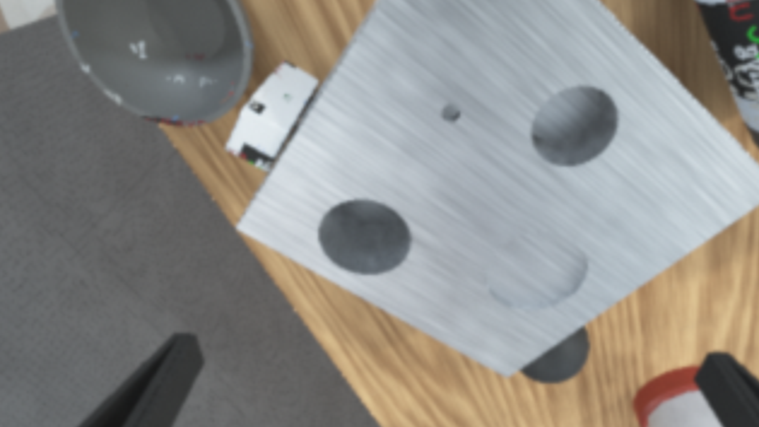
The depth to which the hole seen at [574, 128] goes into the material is 2.6 cm.
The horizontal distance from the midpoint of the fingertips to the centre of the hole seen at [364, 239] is 6.5 cm.
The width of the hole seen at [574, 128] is 3.4 cm.
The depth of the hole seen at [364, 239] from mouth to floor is 4.5 cm.
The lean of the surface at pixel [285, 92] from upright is 0 deg.
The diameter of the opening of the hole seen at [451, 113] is 0.8 cm.
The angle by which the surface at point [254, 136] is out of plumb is 90 deg.
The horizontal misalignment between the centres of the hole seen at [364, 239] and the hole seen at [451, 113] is 7.3 cm.
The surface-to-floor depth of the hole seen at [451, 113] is 0.6 cm.
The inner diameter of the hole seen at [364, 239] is 4.5 cm.
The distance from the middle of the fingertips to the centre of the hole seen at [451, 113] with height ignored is 0.9 cm.
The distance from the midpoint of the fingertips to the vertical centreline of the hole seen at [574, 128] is 5.2 cm.
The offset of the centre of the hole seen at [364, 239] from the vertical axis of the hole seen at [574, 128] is 10.4 cm.
